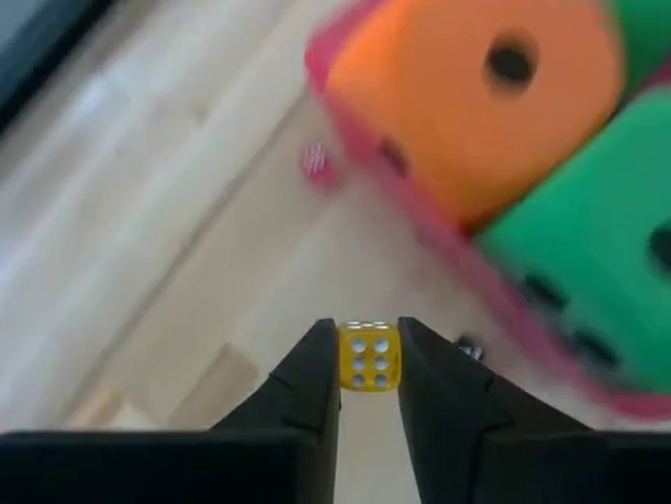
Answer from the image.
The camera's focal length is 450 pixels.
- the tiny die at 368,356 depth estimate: 98 mm
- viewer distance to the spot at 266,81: 252 mm
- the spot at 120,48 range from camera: 266 mm
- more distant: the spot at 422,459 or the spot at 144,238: the spot at 144,238
